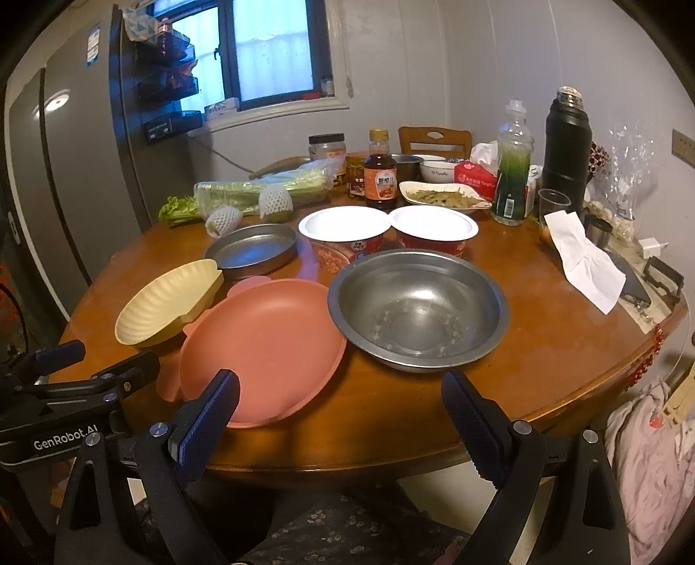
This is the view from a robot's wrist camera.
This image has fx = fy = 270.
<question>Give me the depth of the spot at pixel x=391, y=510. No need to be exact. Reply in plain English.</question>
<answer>About 237 millimeters from the camera.</answer>
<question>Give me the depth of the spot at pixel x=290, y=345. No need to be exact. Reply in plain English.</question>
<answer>About 220 millimeters from the camera.</answer>
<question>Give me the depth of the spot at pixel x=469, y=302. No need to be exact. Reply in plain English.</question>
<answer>About 228 millimeters from the camera.</answer>
